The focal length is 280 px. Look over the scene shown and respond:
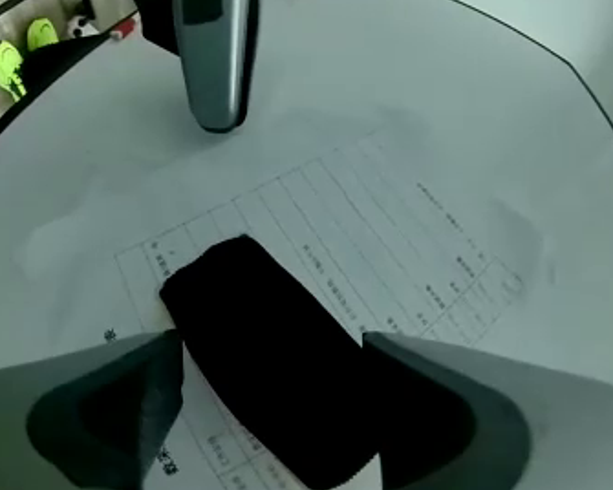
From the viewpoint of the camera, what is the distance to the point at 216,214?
15.6cm

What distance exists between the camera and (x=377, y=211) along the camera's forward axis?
17.9 cm

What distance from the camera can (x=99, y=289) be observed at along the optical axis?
0.126 metres

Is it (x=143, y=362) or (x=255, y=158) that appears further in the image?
(x=255, y=158)

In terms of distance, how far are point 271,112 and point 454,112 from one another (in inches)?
7.47

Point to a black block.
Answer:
[269,346]

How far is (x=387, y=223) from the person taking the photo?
17.6 cm

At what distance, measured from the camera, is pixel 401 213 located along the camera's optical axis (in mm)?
182

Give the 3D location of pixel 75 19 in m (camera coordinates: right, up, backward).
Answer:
(-0.942, 0.915, -0.656)

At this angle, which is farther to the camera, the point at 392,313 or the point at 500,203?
the point at 500,203

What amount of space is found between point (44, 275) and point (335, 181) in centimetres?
19.2

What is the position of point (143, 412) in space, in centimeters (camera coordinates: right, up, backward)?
(-4.4, -5.0, -6.7)

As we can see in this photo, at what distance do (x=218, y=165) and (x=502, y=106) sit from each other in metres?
0.343

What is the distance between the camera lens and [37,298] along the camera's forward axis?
0.376 feet

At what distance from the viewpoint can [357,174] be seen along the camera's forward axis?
188 mm

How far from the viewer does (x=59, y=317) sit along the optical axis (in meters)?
0.115

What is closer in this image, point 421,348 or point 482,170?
point 421,348

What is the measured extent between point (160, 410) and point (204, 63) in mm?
148
